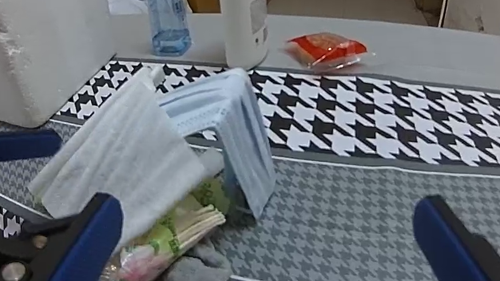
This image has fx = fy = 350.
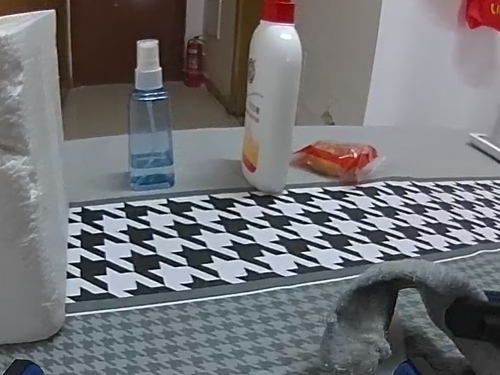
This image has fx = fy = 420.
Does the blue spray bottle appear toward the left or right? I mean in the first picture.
left
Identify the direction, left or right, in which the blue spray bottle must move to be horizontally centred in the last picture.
right
